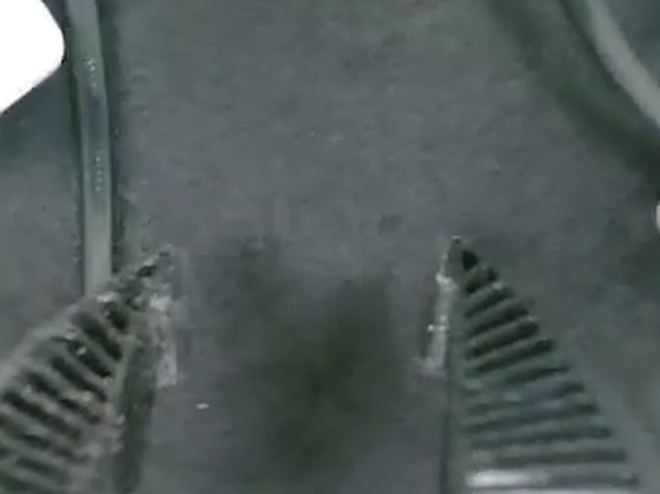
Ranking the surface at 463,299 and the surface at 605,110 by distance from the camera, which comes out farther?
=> surface at 605,110
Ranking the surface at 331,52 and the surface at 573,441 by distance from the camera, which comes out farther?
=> surface at 331,52
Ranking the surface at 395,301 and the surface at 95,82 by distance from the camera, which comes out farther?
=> surface at 395,301
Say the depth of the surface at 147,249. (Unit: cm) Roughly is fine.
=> 14
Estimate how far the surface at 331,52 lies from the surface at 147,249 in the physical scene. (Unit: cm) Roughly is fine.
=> 5
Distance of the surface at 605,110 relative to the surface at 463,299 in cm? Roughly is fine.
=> 5
